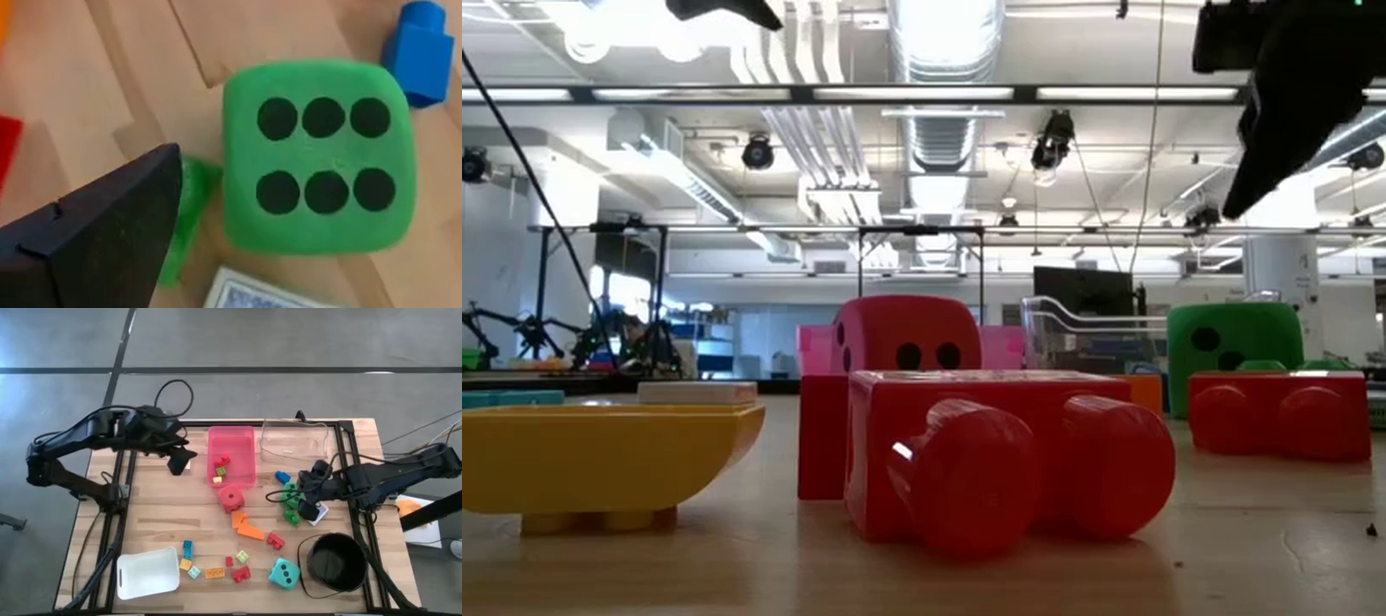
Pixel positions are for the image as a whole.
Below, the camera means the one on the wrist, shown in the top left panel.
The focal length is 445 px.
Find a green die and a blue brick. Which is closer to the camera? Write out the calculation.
Green die: at (320, 176), depth ≈ 17.5 cm
Blue brick: at (421, 51), depth ≈ 24.1 cm
Comparison: 17.5 < 24.1
Closer: green die
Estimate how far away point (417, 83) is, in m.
0.24
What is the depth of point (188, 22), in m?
0.26
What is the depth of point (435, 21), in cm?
24.8
